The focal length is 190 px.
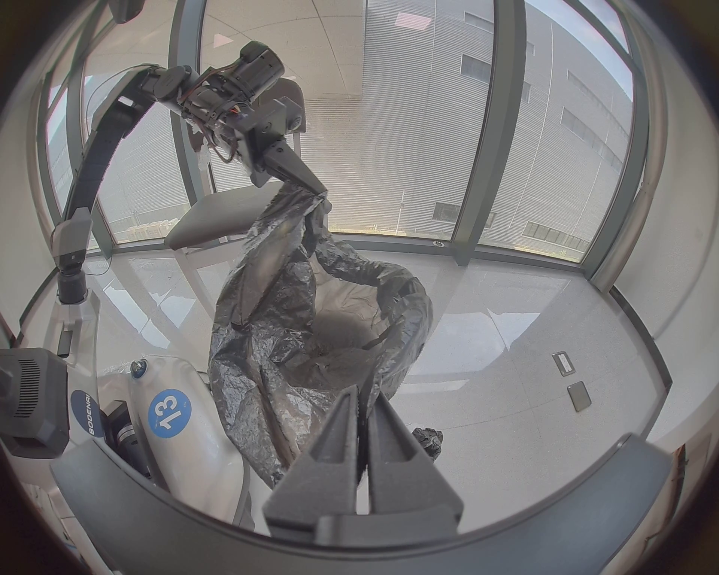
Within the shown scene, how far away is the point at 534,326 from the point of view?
724 millimetres

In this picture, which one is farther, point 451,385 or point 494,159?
point 494,159

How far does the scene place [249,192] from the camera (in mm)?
486

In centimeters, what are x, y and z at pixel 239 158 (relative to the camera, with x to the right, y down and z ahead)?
(-12.8, -13.7, 16.1)

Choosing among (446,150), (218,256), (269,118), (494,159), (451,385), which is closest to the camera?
(269,118)

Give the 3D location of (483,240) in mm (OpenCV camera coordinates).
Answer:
(807, -306, 1110)

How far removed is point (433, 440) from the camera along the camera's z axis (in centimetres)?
32.4

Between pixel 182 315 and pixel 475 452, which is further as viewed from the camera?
pixel 182 315

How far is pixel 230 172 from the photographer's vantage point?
2.721 ft

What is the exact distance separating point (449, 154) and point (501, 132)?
0.916ft

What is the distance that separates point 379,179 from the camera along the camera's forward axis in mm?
911

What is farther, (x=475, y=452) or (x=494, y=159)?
(x=494, y=159)

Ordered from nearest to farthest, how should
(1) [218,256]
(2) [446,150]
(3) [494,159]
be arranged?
1. (1) [218,256]
2. (3) [494,159]
3. (2) [446,150]

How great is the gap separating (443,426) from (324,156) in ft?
3.880

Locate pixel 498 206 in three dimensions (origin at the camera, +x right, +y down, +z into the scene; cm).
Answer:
(83.3, -48.9, 94.9)

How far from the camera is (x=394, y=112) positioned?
694mm

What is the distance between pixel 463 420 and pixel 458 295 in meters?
0.557

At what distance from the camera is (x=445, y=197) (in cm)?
95.8

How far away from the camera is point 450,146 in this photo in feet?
2.554

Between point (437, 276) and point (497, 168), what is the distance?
608 mm

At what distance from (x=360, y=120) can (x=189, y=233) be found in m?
0.857

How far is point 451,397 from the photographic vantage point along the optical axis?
0.517m

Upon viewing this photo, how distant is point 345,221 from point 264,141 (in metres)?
0.950
